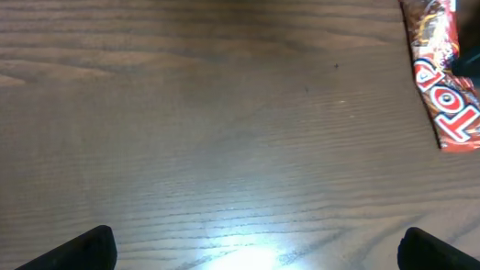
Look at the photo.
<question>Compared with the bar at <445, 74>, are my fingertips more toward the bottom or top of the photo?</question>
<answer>bottom</answer>
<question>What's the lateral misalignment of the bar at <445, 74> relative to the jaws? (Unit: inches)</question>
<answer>right 7.5 inches</answer>
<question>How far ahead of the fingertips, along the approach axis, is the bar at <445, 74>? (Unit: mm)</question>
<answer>226 millimetres</answer>
